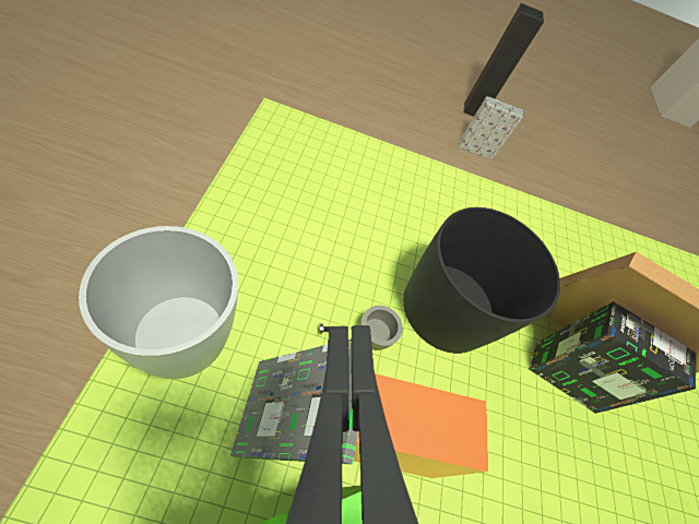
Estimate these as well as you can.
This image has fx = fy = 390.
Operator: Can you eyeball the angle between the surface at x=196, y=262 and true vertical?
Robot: 5 deg
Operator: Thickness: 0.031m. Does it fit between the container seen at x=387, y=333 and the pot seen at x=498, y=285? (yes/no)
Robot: no
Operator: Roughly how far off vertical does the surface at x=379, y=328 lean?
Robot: 89 deg
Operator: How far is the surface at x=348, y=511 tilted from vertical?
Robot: 90 deg
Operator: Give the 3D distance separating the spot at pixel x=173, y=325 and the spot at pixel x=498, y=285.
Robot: 0.320m
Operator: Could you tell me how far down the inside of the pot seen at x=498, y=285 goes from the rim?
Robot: 0.093m
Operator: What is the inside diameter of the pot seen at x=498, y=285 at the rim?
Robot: 0.109m
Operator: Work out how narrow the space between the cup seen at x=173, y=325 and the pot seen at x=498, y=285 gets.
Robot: 0.158m
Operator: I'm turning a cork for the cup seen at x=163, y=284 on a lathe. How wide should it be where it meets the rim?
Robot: 0.088m
